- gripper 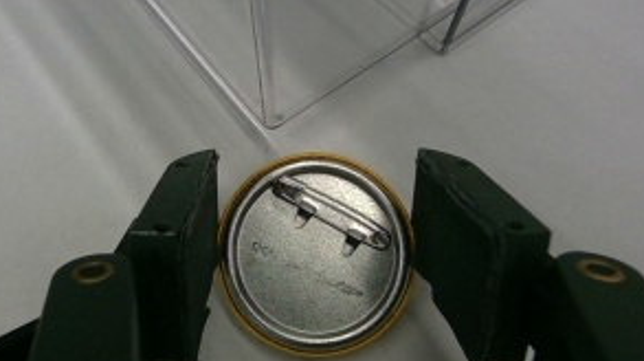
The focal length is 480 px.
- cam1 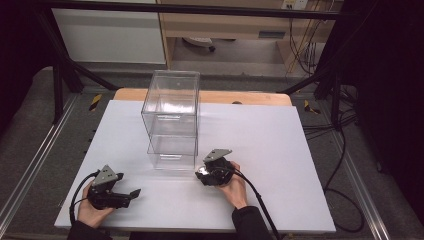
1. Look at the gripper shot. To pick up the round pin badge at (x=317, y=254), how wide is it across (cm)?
about 3.7 centimetres
